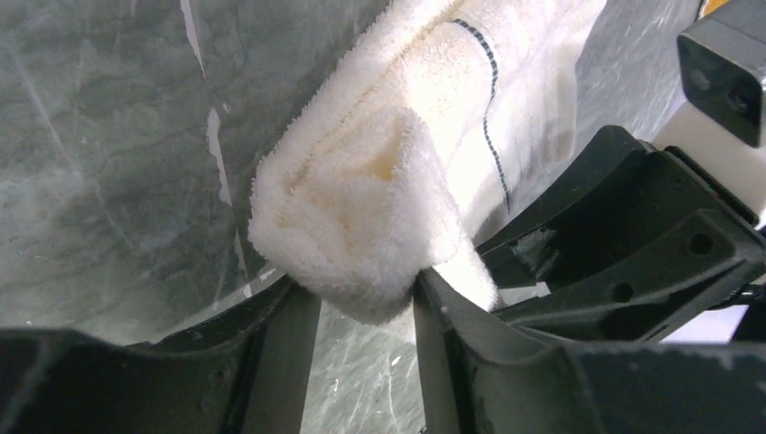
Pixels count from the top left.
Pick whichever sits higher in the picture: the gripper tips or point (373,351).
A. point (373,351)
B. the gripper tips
B.
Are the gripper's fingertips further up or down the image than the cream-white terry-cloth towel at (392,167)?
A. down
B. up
A.
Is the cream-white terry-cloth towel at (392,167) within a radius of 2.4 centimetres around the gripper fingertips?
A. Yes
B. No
B.
